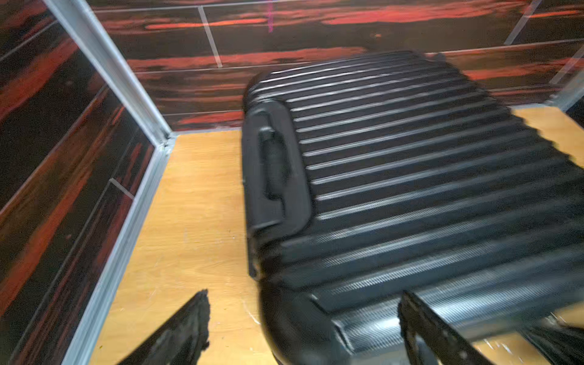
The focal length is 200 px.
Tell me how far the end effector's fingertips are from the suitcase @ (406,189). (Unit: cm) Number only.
16.6

